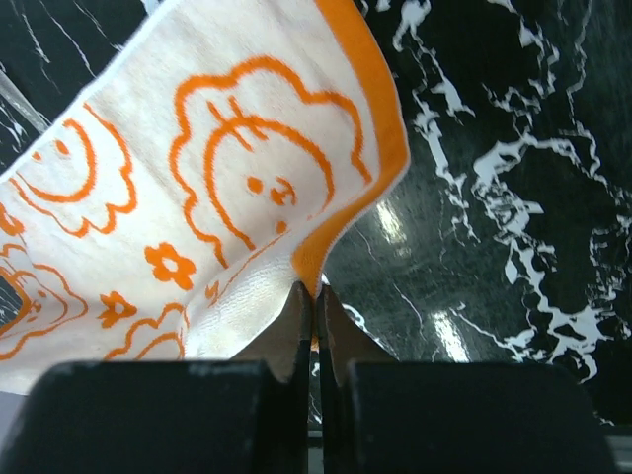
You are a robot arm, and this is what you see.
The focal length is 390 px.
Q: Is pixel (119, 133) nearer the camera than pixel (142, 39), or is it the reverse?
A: pixel (142, 39)
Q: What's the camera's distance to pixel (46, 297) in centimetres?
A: 43.0
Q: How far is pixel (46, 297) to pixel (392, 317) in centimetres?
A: 39.2
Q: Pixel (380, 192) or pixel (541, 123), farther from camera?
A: pixel (380, 192)
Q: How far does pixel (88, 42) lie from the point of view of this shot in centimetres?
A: 23.0
